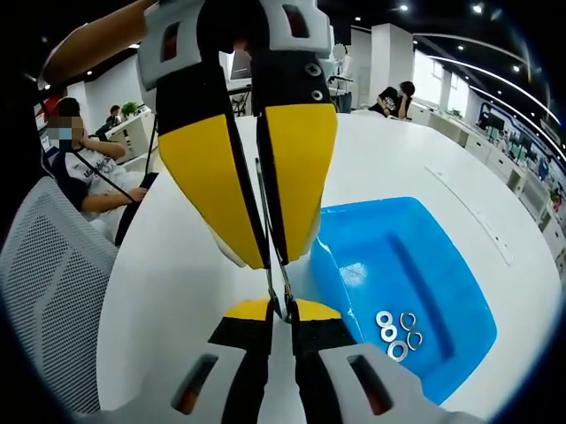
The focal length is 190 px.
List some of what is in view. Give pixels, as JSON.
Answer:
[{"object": "slim steel tweezers", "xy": [287, 290]}]

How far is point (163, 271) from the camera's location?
0.158m

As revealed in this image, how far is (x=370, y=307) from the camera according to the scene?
0.431 ft

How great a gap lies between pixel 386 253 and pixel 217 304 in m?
0.170

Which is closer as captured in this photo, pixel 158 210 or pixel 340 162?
pixel 158 210

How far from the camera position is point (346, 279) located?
0.153 metres

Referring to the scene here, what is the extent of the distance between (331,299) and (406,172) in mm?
309

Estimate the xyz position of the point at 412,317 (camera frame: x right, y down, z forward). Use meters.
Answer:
(0.112, 0.089, 0.118)

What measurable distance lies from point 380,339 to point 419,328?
4.2 centimetres

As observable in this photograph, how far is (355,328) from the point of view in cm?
8.2

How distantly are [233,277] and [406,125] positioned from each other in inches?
33.82

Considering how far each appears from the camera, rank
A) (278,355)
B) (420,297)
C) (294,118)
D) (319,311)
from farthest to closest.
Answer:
(420,297) > (278,355) > (319,311) > (294,118)

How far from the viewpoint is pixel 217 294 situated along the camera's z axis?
0.479 feet

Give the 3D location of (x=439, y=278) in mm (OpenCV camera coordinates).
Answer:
(141, 57, 121)

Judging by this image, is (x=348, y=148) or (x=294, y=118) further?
(x=348, y=148)

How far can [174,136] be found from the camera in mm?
42

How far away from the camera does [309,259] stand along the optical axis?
6.82 inches

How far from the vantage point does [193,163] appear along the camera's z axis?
0.148 ft
